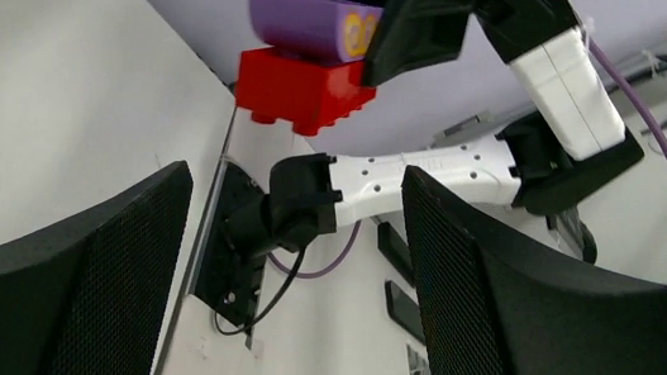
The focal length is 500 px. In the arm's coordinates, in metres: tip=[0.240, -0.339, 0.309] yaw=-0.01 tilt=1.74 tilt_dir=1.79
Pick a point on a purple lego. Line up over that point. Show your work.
Purple lego: pixel (324, 29)
Where the gripper would land: below the picture
Gap right in the picture ≈ -0.022 m
Gap up in the picture ≈ 0.027 m
Picture right, in the arm's axes = (cos(yaw), sin(yaw)) = (cos(-0.01), sin(-0.01)) = (1.000, -0.010)
Picture up, in the arm's axes = (-sin(yaw), cos(yaw)) = (0.010, 1.000)
Move = gap right × picture right + gap up × picture up = -0.022 × (1.000, -0.010) + 0.027 × (0.010, 1.000) = (-0.022, 0.027) m
Goal = tip + move = (0.240, -0.339) + (-0.022, 0.027) = (0.218, -0.312) m
Distance to move = √((-0.022)² + 0.027²) = 0.035 m
Lined up before moving (within 0.02 m)? 0.035 ≥ 0.02, so no
